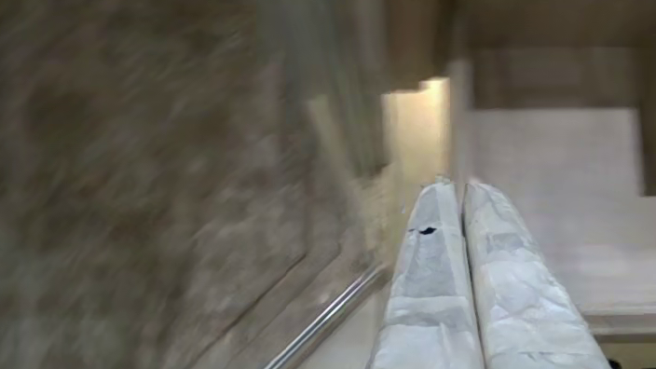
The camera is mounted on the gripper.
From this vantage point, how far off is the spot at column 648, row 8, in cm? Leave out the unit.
70.1
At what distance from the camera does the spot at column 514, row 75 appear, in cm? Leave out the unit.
79.6
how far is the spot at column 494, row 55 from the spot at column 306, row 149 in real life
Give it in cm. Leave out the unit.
39.2
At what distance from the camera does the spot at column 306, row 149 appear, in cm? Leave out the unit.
108.0
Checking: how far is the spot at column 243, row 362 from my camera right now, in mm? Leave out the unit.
954
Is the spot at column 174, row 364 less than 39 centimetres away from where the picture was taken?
No.
